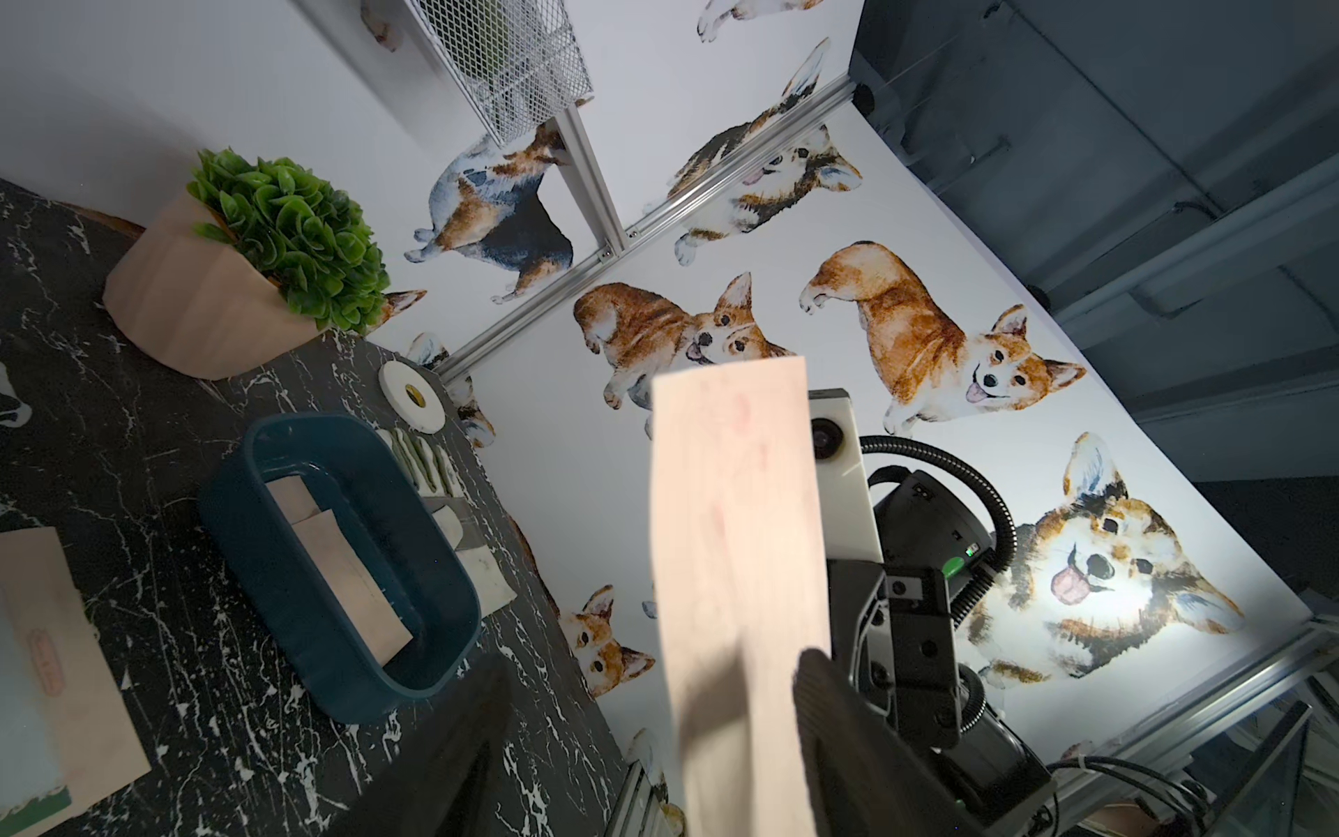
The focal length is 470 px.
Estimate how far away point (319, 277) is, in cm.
36.7
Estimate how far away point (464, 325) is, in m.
0.858
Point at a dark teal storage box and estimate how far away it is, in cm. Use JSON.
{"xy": [323, 446], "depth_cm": 44.5}
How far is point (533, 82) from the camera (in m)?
0.408
